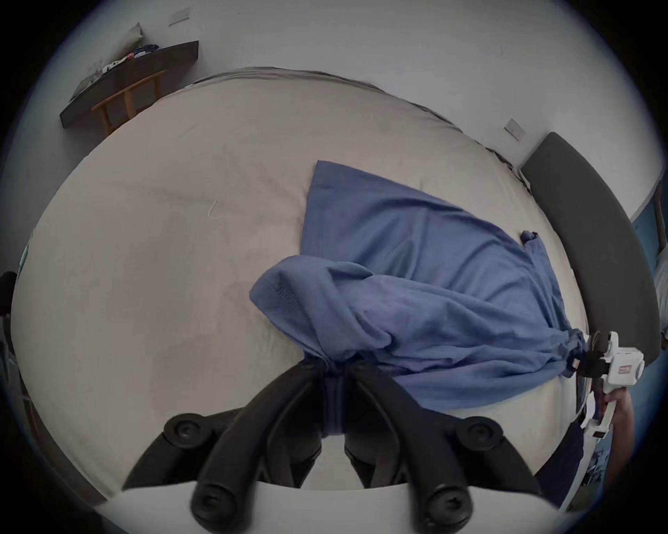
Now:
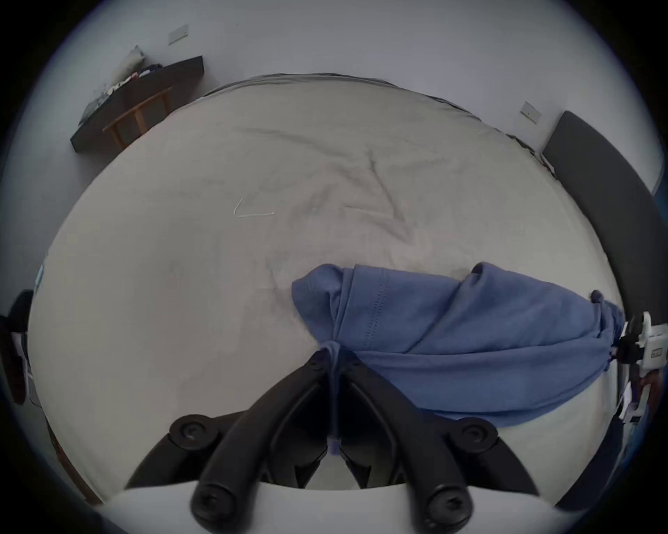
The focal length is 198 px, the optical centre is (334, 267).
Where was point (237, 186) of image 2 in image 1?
[214, 186]
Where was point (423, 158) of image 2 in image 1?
[389, 169]
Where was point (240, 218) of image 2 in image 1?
[215, 218]
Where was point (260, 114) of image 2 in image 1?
[243, 111]
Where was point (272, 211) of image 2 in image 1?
[243, 214]
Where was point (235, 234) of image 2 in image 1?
[210, 233]
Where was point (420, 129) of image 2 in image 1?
[395, 138]
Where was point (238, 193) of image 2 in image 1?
[215, 194]
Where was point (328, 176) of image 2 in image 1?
[296, 183]
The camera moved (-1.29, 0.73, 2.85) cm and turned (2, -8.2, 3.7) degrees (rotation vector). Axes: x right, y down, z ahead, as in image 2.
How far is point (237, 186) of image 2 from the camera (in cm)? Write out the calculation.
Match in image 1: (214, 186)
Lens distortion: too large to triangulate
Depth ≈ 17.2 cm
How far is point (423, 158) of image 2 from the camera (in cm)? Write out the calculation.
Match in image 1: (389, 169)
Lens distortion: too large to triangulate
Depth ≈ 23.9 cm
